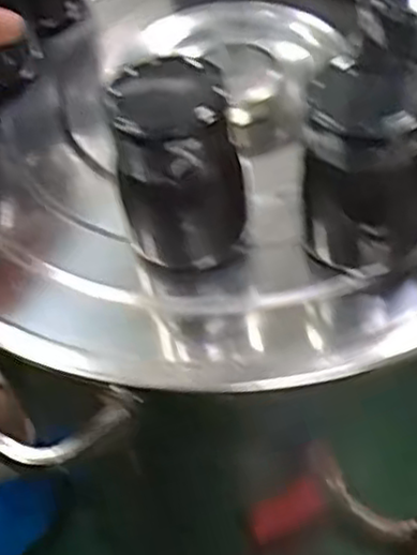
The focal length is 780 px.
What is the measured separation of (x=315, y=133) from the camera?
35.6 cm

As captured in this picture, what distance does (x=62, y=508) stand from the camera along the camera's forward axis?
0.76m

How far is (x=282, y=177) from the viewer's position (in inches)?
18.08

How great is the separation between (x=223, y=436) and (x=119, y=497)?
122 millimetres

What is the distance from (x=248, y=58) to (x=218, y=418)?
0.35 meters

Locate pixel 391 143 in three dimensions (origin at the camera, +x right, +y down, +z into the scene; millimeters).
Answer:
(80, -58, 338)

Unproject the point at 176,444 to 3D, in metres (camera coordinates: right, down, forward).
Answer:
(-0.031, 0.163, 0.753)

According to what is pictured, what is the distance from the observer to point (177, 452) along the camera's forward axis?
2.481 feet

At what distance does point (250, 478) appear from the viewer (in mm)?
764

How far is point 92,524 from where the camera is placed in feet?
2.53

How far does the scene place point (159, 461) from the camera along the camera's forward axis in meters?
0.76

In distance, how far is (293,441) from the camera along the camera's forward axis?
29.52 inches

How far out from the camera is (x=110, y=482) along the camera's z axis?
29.93 inches

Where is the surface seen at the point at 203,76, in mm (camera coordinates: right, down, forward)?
(-2, -91, 369)

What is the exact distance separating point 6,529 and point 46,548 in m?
0.04
